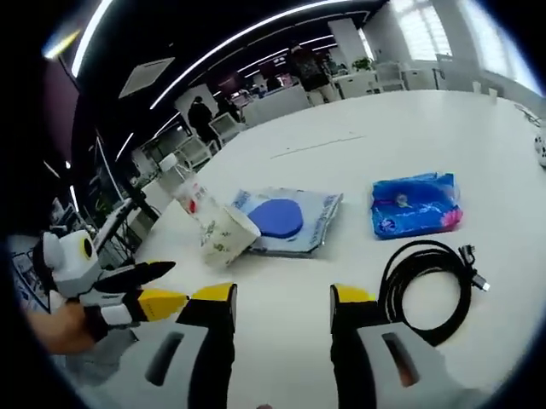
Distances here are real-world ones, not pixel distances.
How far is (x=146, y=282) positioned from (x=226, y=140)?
3.099 m

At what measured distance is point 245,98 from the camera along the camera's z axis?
309.5 cm

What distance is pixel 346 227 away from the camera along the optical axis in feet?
0.750

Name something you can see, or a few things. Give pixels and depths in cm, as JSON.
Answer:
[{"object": "cup", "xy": [226, 239], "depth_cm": 22.7}]

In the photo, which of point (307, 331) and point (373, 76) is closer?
point (307, 331)

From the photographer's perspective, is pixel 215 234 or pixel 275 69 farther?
pixel 275 69

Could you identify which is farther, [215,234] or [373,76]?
[373,76]

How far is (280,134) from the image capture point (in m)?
0.695

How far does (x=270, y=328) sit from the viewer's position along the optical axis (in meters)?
0.165

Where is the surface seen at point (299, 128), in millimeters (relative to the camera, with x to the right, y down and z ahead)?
(71, -314, 659)

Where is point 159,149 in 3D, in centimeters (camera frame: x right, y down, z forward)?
(-353.5, -168.6, 414.2)

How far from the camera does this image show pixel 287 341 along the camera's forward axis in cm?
14.7

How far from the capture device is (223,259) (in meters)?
0.236

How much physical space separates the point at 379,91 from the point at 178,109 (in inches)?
200.54

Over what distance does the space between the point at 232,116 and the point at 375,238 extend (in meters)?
3.091

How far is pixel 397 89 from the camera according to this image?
1.942 m

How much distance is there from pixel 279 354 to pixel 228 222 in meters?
0.171

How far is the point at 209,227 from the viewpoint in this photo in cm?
24.3
